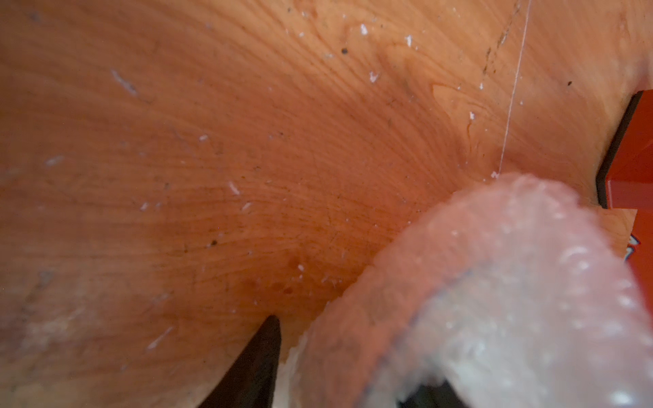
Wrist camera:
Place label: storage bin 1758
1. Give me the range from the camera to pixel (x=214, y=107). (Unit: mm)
75 mm
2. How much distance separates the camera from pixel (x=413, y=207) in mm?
128 mm
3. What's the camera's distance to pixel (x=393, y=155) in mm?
115 mm
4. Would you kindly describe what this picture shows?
A blurry, pinkish-white, bumpy object is held close to the camera above a scuffed brown wood-grain surface, with part of something red at the right edge.
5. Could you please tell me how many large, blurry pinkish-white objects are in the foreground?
Just one
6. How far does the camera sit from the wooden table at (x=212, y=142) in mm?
76 mm
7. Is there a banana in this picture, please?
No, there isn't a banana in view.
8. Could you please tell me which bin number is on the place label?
Bin 1758
